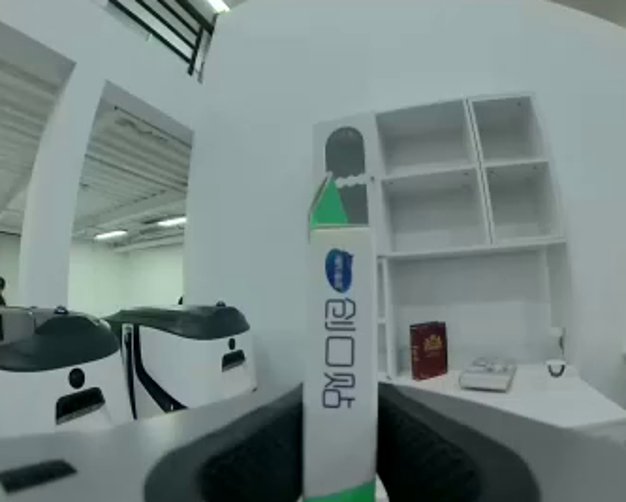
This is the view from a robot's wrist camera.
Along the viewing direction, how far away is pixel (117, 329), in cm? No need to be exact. ~114 centimetres.
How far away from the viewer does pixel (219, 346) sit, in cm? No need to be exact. ~117 centimetres.
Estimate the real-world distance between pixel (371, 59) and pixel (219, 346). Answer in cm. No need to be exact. ~179 centimetres.
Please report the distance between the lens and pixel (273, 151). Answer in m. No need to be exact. ~1.75 metres.
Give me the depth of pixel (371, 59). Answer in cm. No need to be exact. ~152 centimetres.
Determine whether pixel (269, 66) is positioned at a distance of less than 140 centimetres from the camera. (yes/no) No.
